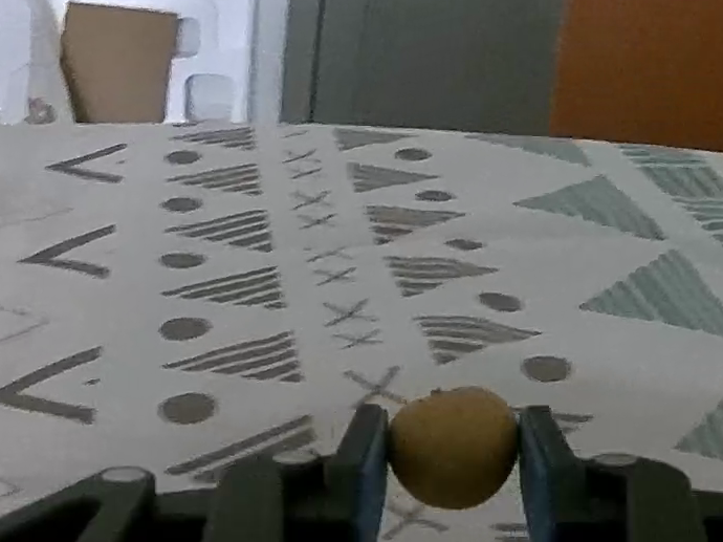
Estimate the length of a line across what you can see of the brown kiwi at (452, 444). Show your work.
Real span ≈ 2.2 cm
Edges: (452, 389), (452, 511)
Span in pixels = 511 - 389 = 122 px
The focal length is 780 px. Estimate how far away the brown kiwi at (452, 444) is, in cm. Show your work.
Depth = focal length · real span / span in pixels = 780 · 2.2 / 122 = 14.1 cm
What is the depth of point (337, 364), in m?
0.267
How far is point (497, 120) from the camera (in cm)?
176.9
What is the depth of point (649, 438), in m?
0.263
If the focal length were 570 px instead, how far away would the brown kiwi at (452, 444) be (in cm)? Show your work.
Depth = focal length · real span / span in pixels = 570 · 2.2 / 122 = 10.3 cm
